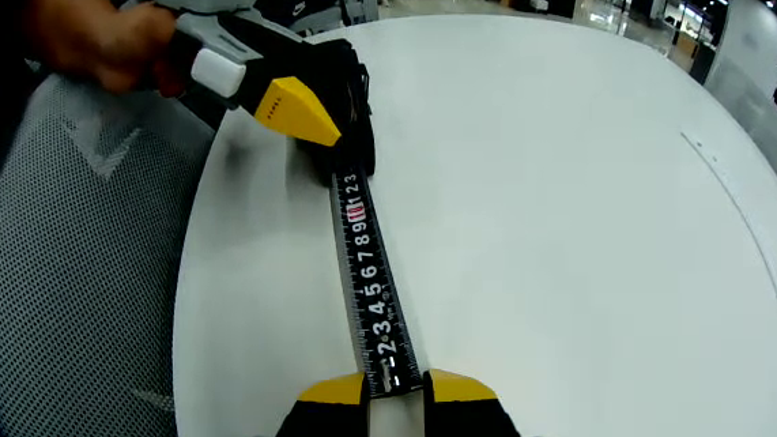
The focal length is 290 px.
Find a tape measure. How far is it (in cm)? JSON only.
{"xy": [381, 336], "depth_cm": 12.6}
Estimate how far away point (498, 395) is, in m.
0.119
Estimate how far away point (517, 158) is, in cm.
20.3
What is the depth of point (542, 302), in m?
0.142
